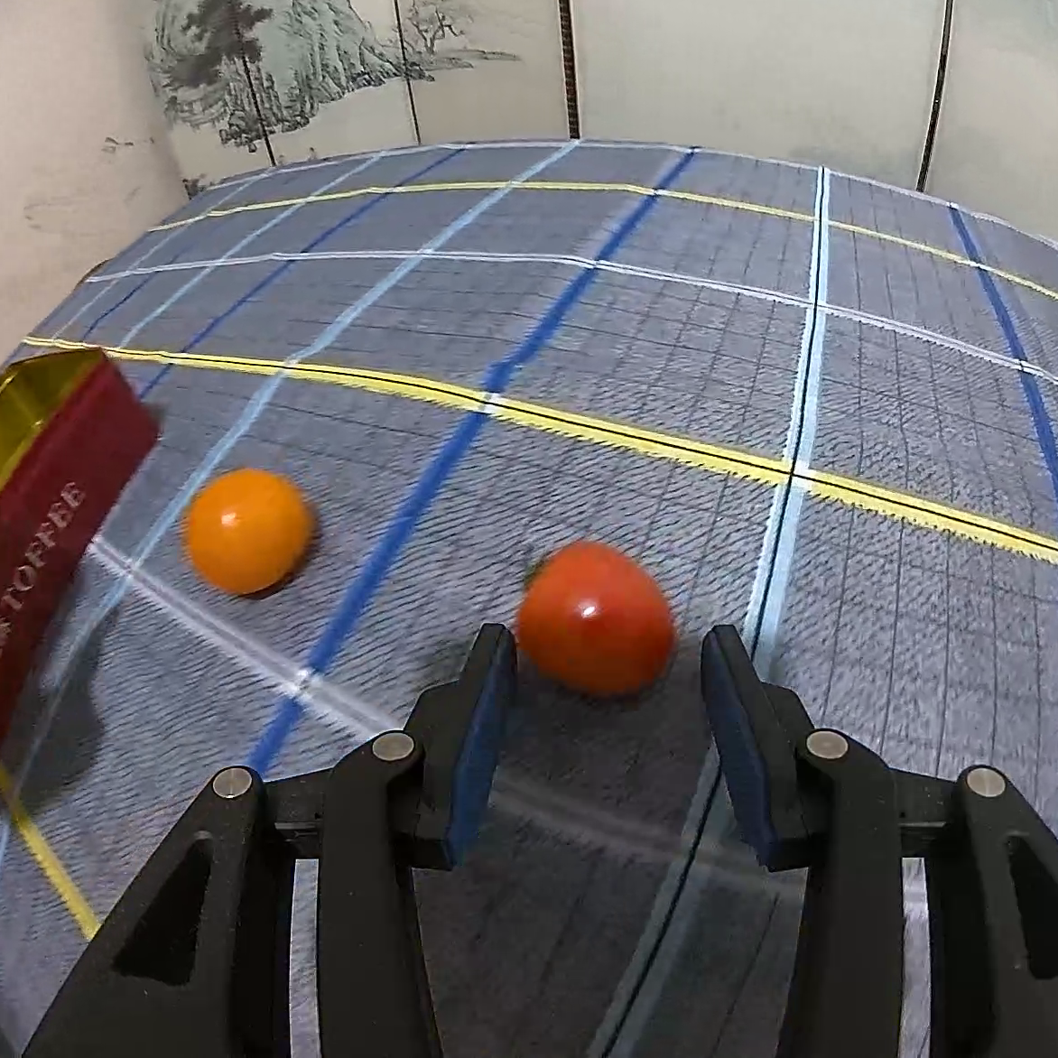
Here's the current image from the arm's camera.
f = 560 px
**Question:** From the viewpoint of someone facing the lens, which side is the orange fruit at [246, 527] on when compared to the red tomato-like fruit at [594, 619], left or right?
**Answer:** right

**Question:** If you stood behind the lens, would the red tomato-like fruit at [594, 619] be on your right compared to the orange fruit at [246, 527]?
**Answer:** yes

